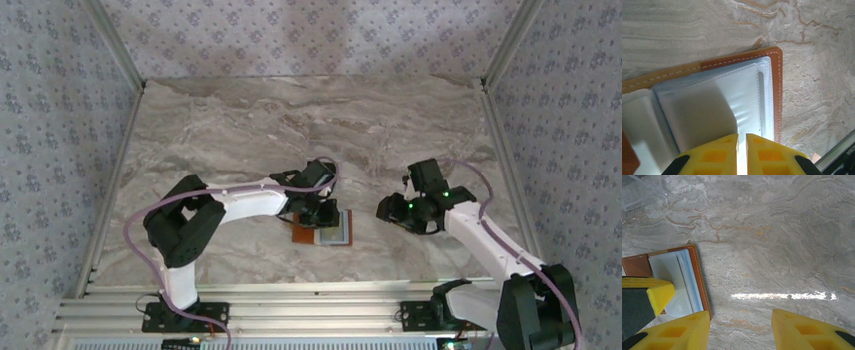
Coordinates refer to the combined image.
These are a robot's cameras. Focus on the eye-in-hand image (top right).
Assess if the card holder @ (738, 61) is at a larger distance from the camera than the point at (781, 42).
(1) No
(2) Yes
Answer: (1)
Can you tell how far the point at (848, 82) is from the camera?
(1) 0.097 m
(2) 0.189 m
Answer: (2)
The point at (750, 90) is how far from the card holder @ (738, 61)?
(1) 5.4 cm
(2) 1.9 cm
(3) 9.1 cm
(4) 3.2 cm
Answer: (2)
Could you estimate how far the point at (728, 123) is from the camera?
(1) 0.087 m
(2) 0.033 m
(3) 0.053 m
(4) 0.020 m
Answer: (1)
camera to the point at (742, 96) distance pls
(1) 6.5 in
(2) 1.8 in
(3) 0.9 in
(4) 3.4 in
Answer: (4)
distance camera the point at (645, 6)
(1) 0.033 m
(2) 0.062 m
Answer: (2)
